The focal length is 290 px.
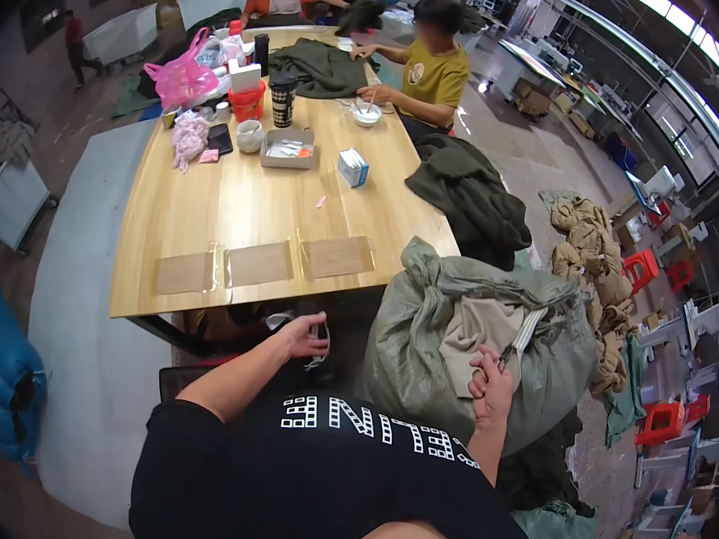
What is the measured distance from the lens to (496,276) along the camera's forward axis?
21.03 inches

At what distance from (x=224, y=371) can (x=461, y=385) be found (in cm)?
40.5

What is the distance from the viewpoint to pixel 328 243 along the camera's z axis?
0.73m

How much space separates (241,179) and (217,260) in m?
0.27

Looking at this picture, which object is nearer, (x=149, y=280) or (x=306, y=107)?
(x=149, y=280)

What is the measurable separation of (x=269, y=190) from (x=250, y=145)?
0.556 ft

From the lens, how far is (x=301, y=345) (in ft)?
1.71

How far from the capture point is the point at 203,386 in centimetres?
32.0

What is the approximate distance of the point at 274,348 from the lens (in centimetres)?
45.1

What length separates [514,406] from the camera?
0.45 meters

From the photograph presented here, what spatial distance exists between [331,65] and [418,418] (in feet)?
4.72

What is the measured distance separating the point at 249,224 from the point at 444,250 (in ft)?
1.76

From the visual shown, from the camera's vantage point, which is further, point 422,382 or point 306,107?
point 306,107

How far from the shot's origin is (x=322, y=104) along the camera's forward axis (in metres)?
0.98

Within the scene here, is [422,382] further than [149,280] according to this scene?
No

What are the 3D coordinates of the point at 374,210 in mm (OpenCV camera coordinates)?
(44, -167, 795)

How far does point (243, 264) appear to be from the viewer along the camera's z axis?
0.66m

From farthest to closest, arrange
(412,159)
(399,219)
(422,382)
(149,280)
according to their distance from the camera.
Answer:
(412,159) → (399,219) → (149,280) → (422,382)

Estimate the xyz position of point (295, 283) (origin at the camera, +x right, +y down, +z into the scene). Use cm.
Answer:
(-15.3, 3.4, 67.0)

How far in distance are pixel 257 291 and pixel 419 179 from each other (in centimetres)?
60.7

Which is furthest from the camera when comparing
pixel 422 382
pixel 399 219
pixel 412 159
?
pixel 412 159

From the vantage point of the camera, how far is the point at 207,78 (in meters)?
0.74

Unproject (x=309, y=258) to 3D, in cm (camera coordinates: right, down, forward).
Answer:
(-12.4, -2.7, 70.1)
